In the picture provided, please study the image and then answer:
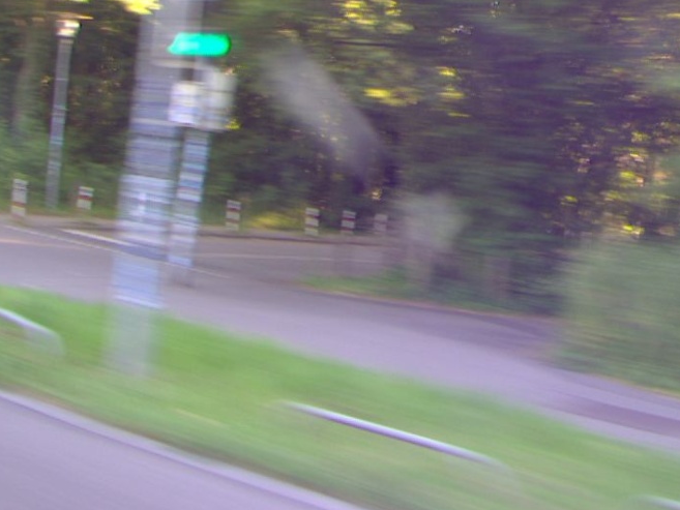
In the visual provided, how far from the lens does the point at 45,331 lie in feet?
29.9

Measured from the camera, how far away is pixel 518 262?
16671mm

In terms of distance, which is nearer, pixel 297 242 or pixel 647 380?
pixel 647 380

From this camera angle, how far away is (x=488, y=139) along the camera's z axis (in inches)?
685

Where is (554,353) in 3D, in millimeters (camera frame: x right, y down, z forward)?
(2398, 1070, 11289)

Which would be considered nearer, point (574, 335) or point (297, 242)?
point (574, 335)

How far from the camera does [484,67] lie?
15.9 meters

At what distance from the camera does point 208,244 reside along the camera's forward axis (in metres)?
24.0

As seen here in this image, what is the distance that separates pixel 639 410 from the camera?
28.2 feet

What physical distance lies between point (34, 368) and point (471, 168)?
11854 millimetres

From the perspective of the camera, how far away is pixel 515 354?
11.3 meters

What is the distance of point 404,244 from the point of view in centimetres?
1733

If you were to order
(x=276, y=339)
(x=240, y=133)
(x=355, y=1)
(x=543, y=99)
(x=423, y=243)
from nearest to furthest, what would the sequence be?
(x=276, y=339), (x=543, y=99), (x=423, y=243), (x=355, y=1), (x=240, y=133)

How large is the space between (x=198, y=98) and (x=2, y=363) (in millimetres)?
7802

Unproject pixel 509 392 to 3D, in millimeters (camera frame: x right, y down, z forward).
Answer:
(1279, 1001, 7648)

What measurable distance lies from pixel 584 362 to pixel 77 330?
4945 mm

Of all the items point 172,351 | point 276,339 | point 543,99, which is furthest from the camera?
point 543,99

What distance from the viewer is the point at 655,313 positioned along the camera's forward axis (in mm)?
9480

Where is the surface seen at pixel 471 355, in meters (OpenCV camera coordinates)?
(1.40, 1.02, 10.81)

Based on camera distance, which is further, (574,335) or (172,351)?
(574,335)

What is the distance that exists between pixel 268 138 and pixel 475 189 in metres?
17.1

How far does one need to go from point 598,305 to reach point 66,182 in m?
18.3

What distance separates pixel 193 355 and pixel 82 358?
81 centimetres
